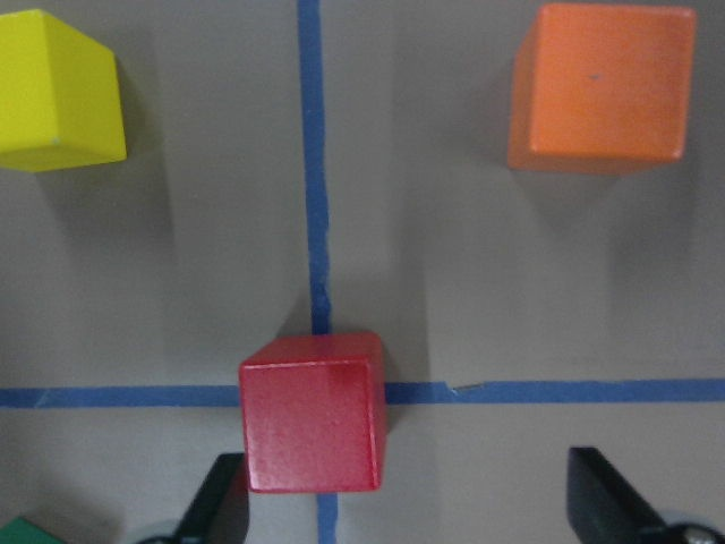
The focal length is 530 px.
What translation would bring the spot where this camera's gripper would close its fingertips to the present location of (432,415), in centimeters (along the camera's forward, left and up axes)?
(7.4, -1.8, -0.6)

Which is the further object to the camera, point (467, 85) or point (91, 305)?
point (91, 305)

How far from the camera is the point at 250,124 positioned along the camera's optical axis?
0.232m

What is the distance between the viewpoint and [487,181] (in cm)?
22.4

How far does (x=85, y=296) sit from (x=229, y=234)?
76mm

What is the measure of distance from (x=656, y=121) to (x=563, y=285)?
7.7 centimetres

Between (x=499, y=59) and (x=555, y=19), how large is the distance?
1.90 inches

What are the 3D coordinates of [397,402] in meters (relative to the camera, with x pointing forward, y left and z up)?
(0.235, -0.014, -0.058)

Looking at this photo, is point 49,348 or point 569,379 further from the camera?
point 49,348

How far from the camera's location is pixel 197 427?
0.246 meters

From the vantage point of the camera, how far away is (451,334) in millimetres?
231

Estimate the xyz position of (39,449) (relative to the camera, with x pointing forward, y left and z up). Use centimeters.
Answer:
(25.5, 15.8, -8.6)

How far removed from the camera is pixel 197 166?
0.775 feet

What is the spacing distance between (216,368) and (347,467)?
3.37 inches

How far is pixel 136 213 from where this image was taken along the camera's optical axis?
0.241 m

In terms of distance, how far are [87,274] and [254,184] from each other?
0.296 ft

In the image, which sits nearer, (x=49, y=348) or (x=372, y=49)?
(x=372, y=49)

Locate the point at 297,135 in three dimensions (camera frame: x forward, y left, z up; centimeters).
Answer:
(23.1, 3.0, 6.0)

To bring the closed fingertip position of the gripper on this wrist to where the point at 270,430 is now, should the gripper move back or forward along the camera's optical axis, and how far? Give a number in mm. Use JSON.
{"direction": "forward", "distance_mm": 31}

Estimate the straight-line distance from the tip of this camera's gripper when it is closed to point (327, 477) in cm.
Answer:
4.2

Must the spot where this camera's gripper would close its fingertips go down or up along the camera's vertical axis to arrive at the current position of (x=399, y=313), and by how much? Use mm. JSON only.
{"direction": "up", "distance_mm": 39}

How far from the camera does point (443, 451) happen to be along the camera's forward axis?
0.235 metres

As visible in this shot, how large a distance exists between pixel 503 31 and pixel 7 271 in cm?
25.0

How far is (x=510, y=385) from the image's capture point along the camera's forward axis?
229 mm

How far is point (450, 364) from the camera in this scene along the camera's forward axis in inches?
9.12
